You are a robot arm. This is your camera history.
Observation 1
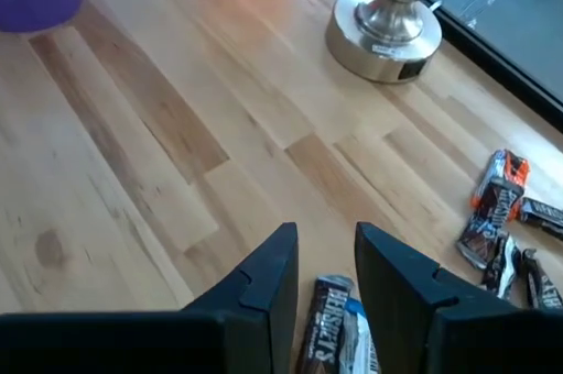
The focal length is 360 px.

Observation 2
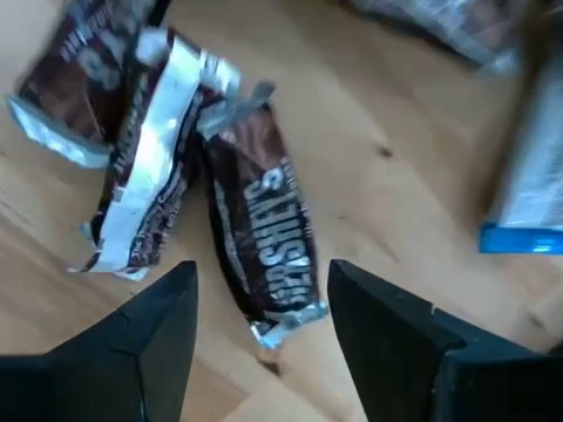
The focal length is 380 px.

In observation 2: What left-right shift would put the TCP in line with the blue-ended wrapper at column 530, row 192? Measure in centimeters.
8.8 cm right
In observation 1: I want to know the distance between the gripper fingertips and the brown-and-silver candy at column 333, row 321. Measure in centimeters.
17.0 cm
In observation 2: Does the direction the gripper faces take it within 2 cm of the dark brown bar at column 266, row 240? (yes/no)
yes
